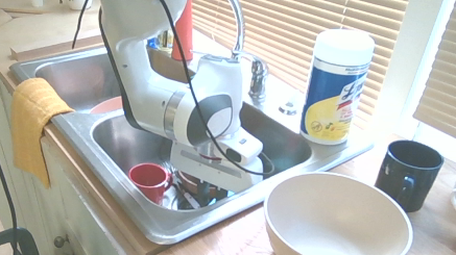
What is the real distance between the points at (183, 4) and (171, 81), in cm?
19.1
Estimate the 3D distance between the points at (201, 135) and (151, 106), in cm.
9.5
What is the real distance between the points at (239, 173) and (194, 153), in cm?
10.3
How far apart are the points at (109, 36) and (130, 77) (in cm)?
9.3
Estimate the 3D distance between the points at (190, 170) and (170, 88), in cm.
22.5
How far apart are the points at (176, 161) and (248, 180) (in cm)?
17.1
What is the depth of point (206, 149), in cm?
75.3
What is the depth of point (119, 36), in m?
0.542
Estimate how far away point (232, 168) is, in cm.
77.0
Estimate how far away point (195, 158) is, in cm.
81.9
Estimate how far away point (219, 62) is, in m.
0.667
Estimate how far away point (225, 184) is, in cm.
79.5
